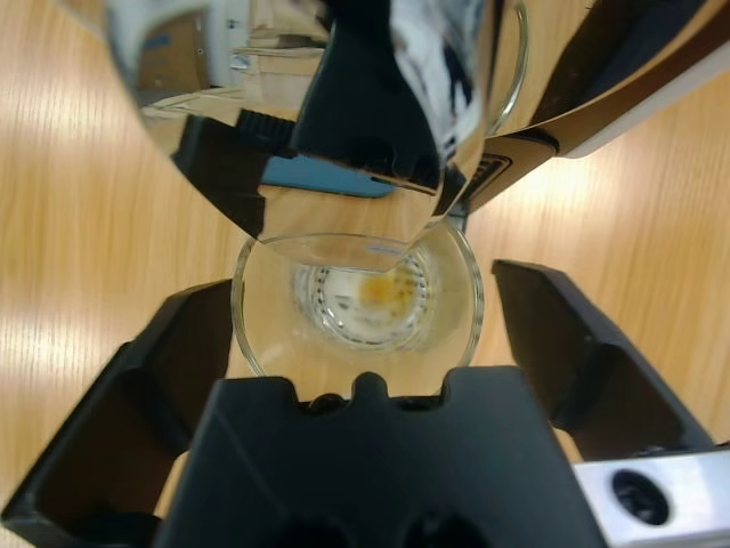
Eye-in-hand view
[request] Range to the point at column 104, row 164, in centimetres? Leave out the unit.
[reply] 20.8
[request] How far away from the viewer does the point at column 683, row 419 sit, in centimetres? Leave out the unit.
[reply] 5.8
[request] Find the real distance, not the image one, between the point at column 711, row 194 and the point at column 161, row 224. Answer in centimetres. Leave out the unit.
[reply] 32.2
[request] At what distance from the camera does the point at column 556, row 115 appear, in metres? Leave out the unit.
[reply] 0.062
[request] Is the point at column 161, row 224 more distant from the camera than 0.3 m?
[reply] no
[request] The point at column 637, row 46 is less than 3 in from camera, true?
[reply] yes
